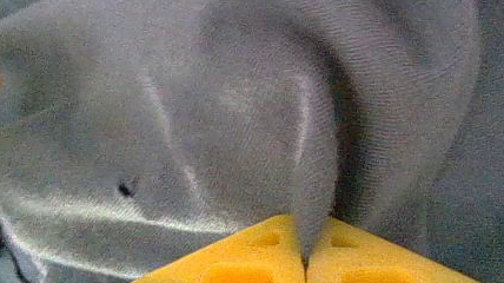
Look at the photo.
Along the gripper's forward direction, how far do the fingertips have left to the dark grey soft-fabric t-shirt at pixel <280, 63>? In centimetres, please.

1.7 cm

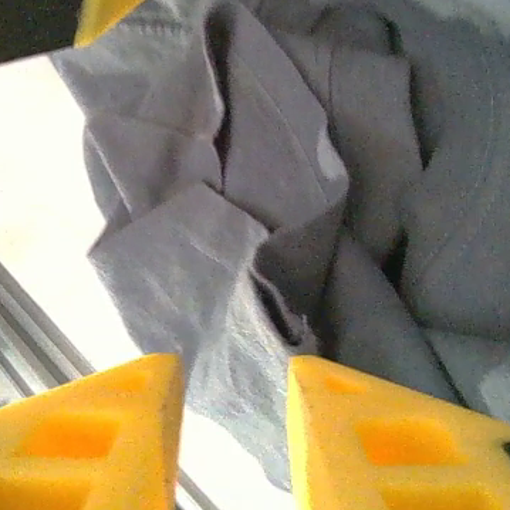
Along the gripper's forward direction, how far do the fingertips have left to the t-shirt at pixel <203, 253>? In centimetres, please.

8.8 cm

